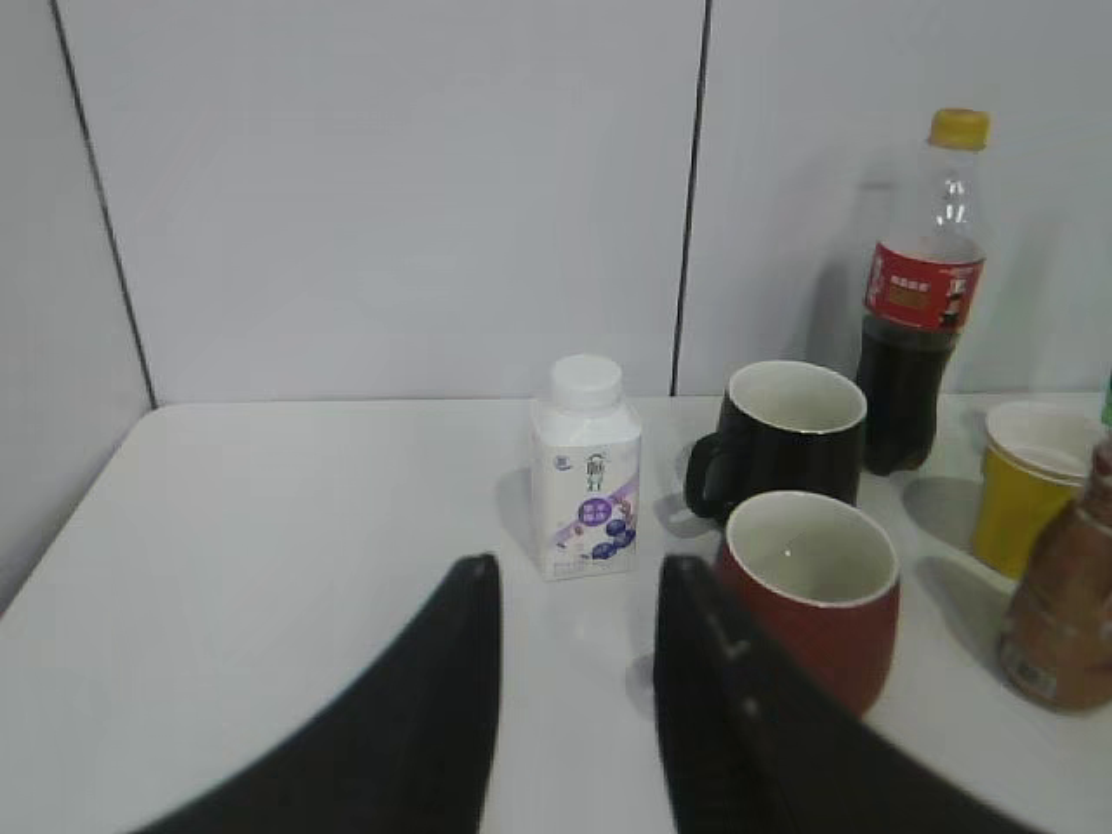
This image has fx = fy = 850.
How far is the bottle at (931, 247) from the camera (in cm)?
53.1
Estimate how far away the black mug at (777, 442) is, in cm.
49.0
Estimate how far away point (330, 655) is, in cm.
44.0
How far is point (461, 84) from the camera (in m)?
0.549
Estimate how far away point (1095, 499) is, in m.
0.380
